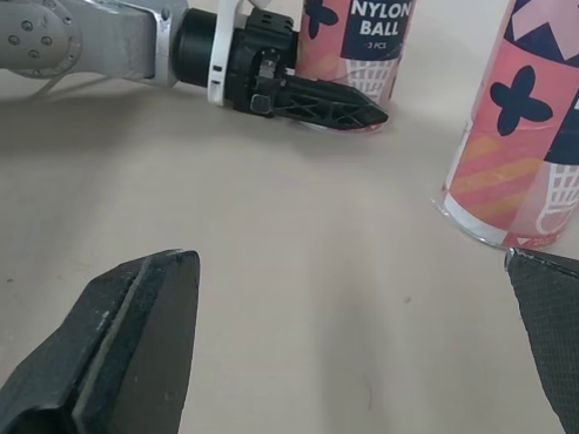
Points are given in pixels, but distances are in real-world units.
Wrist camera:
Say how far the spot at pixel (308, 248) is from the spot at pixel (22, 107).
=> 8.5 inches.
So how far away from us is the spot at pixel (550, 95) in this picture?
=> 7.2 inches.
Estimate how far from the lens the spot at pixel (7, 48) is.
=> 10.8 inches.
